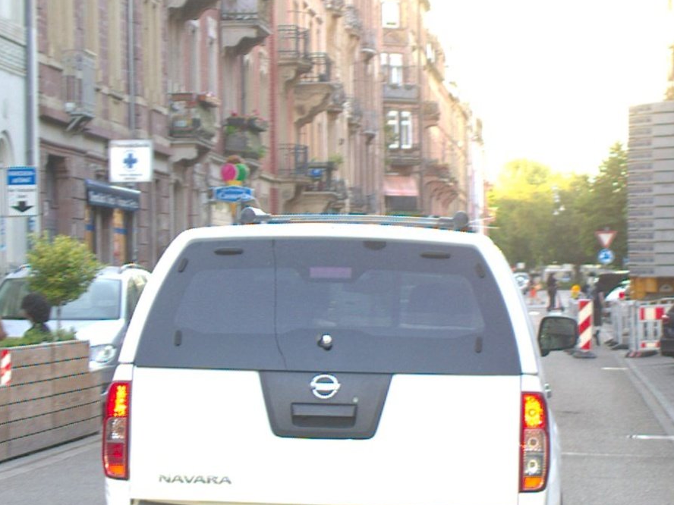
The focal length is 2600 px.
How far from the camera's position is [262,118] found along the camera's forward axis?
218 ft

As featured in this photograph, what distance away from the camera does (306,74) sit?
7829 centimetres

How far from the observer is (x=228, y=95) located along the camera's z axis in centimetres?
5739

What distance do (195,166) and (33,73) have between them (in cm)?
1711

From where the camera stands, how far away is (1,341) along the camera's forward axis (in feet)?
73.4

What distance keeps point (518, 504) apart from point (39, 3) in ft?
107

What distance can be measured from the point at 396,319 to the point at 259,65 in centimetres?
5842

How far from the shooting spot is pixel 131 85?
49481 mm

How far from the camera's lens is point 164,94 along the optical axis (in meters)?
52.6

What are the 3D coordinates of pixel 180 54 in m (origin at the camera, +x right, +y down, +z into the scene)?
(-3.32, -4.17, 54.99)

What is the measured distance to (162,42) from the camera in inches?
2074

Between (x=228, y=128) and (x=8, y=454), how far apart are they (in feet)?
126

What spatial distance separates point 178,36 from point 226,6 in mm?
4851

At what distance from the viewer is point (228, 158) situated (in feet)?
194

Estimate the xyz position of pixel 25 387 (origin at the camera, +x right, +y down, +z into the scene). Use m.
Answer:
(-2.51, 1.08, 20.85)

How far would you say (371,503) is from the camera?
970 centimetres

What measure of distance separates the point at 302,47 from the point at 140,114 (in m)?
28.8

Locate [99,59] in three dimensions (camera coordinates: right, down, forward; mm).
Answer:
(-4097, -3318, 44932)
